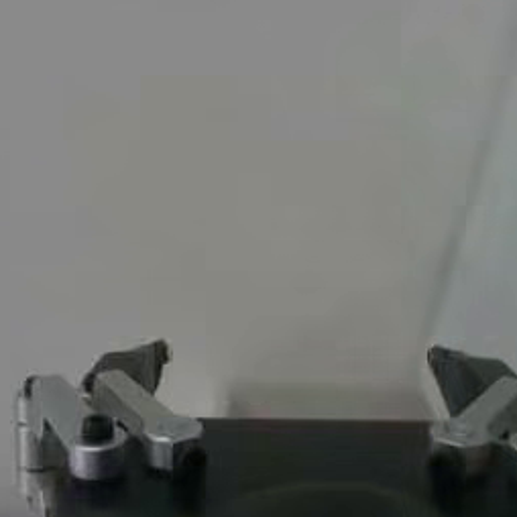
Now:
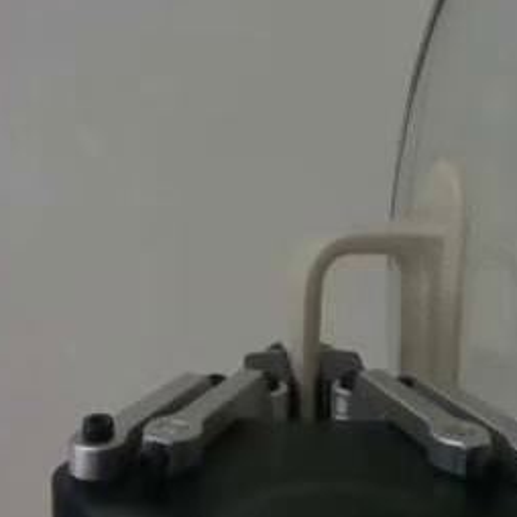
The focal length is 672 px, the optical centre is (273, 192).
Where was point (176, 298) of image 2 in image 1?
out of view
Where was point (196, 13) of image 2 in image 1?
out of view
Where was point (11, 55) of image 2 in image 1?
out of view
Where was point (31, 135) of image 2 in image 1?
out of view
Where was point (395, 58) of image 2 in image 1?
out of view
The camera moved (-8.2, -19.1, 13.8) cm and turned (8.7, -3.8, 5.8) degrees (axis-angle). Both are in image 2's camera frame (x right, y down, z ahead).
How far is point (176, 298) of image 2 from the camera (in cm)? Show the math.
Same point in image 1: out of view, so can't triangulate
Depth by eye ~ 54.3 cm
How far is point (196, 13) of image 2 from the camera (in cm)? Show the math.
Same point in image 1: out of view, so can't triangulate
Depth by eye ~ 51.9 cm
